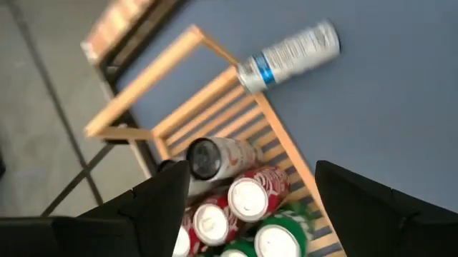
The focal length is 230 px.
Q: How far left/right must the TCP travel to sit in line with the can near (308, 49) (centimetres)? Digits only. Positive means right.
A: 10.1
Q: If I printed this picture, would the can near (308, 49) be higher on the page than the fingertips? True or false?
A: true
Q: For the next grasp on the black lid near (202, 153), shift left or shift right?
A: left
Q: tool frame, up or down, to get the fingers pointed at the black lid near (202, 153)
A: down
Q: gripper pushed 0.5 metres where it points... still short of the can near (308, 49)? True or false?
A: false
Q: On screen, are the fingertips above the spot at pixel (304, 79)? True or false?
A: false
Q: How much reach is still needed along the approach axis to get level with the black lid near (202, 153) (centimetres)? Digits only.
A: 16.3
